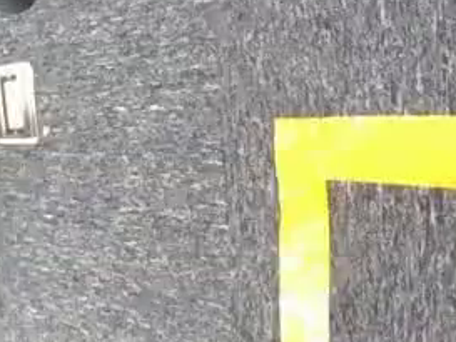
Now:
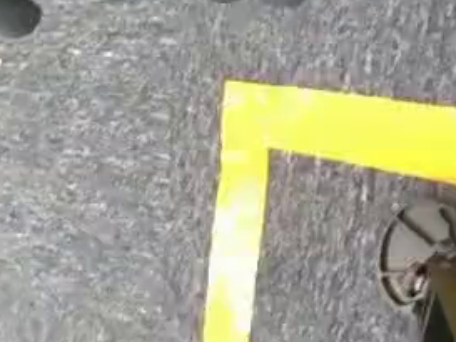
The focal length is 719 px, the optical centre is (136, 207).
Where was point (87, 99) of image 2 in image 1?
[137, 154]
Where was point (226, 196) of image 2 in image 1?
[288, 235]
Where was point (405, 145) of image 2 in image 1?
out of view
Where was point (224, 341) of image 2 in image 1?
out of view
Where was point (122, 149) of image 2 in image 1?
[177, 200]
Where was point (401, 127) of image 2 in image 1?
out of view
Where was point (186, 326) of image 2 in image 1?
out of view
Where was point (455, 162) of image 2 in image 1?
out of view
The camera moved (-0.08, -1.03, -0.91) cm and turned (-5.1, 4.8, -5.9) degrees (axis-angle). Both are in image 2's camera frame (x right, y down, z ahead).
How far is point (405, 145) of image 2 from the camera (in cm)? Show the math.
Match in image 1: out of view, so can't triangulate
Estimated depth ~ 52.0 cm
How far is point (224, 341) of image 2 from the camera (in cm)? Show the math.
Match in image 1: out of view, so can't triangulate
Estimated depth ~ 65.5 cm
